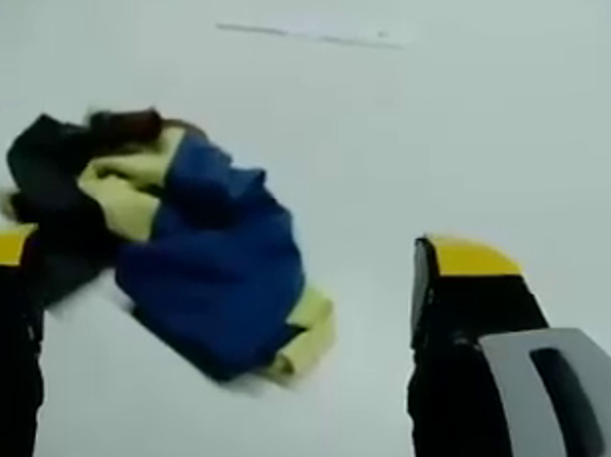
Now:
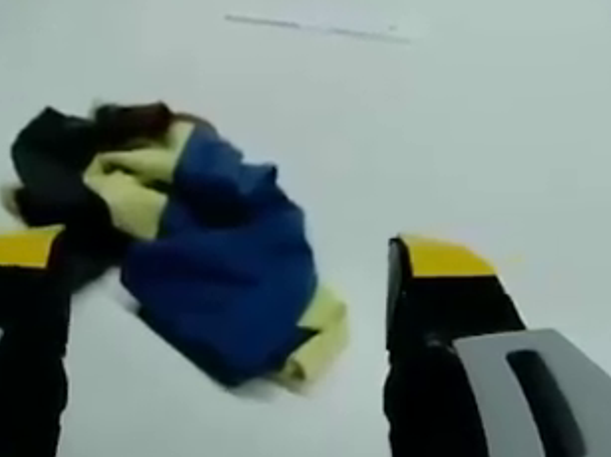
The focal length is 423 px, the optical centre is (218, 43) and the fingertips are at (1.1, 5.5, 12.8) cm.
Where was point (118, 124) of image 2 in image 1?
[112, 130]
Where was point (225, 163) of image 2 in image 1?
[215, 167]
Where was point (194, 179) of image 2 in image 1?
[185, 183]
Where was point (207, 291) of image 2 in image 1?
[197, 289]
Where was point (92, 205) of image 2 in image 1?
[86, 209]
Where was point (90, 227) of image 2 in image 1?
[84, 230]
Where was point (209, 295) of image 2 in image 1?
[199, 293]
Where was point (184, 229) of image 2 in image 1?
[175, 231]
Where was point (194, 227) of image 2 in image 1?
[184, 229]
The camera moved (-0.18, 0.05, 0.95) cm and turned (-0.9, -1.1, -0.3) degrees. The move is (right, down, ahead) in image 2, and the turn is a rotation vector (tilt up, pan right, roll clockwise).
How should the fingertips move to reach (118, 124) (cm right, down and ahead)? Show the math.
In image 1: (112, 130)
Lens distortion: small
Corrected for the turn = (112, 130) rotated by (0.9, 1.1, 0.3) degrees = (120, 122)
Shift in x = 120 − 118 = 2 px, too small to triangulate
Estimated depth ≈ 32.3 cm
Right of the camera ≈ -7.9 cm
Down from the camera ≈ 6.4 cm
From the fingertips = (right, down, depth) − fingertips = (-7.9, 6.4, 32.3) − (1.1, 5.5, 12.8) = (-9.0, 0.9, 19.5) cm
If I closed now, would that point be between the fingertips? no
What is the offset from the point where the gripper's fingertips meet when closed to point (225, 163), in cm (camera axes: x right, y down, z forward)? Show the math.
In image 1: (215, 167)
Lens distortion: small
Corrected for the turn = (215, 167) rotated by (0.9, 1.1, 0.3) degrees = (222, 160)
Shift in x = 222 − 225 = -3 px, too small to triangulate
Estimated depth ≈ 26.9 cm
Right of the camera ≈ 0.5 cm
Down from the camera ≈ 7.9 cm
From the fingertips = (right, down, depth) − fingertips = (0.5, 7.9, 26.9) − (1.1, 5.5, 12.8) = (-0.6, 2.4, 14.1) cm
If I closed now, would that point be between the fingertips? no
